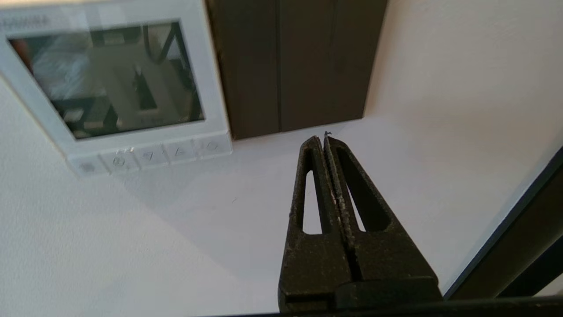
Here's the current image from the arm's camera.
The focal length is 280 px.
> What's the depth of the brown panel located at <290, 61> in this frame in millimetres? Roughly is fine.
~151 mm.
> What distance separates the buttons located at <149, 154> from the camera in millimetres? Roughly is fine.
~162 mm.
> For this photo, is the control panel located at <112, 84> or the spot at <277, 182> closer to the camera?
The control panel located at <112, 84>.
> What's the range from the camera to the spot at <51, 21> in millimetres? Roughly is fine.
~109 mm.
> Please report the distance between the lens and the spot at <463, 185>. (in millimetres) Roughly is fine.
~284 mm.
> How far does the spot at <135, 302> lie from the point of view of this shot in millimetres? Roughly is fine.
~286 mm.
> depth check: the spot at <487, 16> vs the spot at <237, 289>, which is farther
The spot at <237, 289>.
> The control panel located at <112, 84> from the spot at <237, 289>, distance in millimetres? Roughly is fine.
~261 mm.
